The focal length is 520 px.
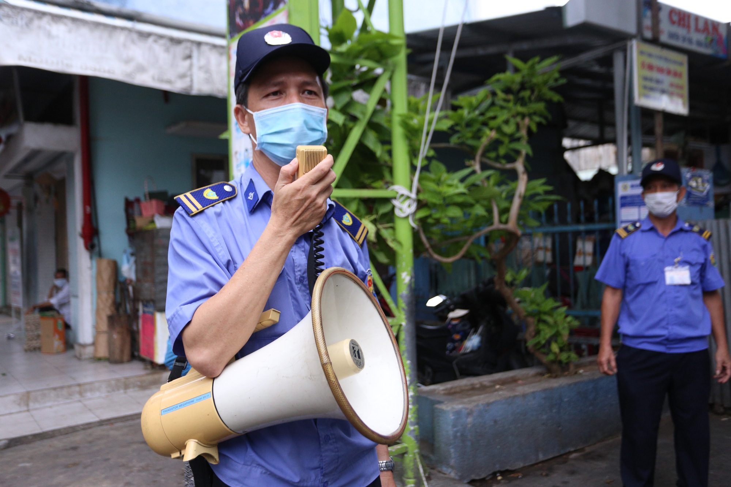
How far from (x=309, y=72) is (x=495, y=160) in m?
7.86

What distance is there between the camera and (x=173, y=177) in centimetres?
751

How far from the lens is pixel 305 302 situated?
4.19 feet

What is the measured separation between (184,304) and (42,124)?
23.1 ft

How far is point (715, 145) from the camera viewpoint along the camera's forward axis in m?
11.2

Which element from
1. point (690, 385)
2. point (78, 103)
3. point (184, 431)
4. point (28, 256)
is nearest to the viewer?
point (184, 431)

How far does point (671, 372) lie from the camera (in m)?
3.02

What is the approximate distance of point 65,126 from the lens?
6938 mm

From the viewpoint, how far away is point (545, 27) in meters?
5.70

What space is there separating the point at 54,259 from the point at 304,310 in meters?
9.78

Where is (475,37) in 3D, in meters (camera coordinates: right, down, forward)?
(1.27, -2.39, 6.09)

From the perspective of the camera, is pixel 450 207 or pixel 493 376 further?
pixel 493 376

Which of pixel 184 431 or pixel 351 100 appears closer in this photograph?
pixel 184 431

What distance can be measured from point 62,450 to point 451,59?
4166 millimetres

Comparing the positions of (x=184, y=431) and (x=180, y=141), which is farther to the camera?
(x=180, y=141)

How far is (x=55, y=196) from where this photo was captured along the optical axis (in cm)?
848

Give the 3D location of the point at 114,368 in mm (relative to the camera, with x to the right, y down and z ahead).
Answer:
(-3043, 1520, 6363)

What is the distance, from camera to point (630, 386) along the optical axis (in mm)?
3080

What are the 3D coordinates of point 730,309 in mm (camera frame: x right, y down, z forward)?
(3244, 584, 4660)

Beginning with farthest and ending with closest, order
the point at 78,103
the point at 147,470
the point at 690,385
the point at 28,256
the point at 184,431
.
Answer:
the point at 28,256, the point at 78,103, the point at 147,470, the point at 690,385, the point at 184,431

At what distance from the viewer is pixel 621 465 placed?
3.12 metres

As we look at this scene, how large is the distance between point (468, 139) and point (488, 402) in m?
1.85

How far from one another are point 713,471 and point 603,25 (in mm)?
3755
